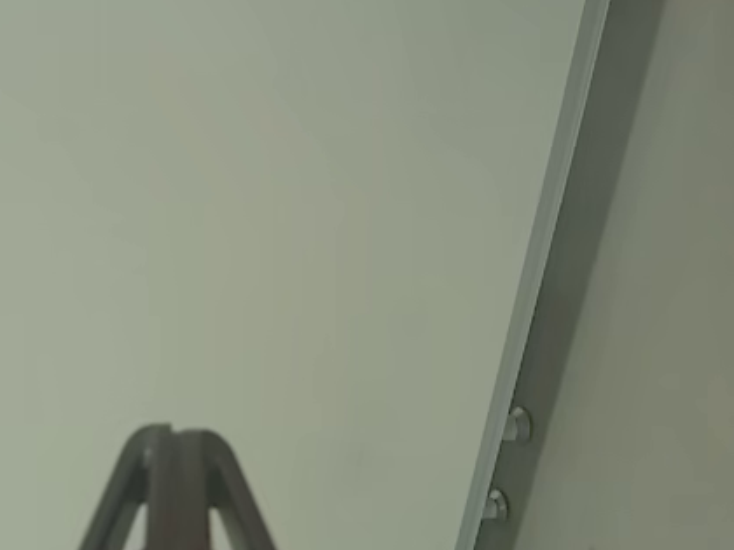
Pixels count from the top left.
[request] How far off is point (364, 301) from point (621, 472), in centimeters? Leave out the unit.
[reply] 26.9
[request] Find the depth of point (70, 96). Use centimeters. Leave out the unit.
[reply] 61.8
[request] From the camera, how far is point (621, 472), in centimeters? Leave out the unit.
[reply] 80.2
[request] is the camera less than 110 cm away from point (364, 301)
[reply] Yes.
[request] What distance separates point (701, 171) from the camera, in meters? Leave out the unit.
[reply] 0.731
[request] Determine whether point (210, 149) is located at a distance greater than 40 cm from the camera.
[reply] Yes.
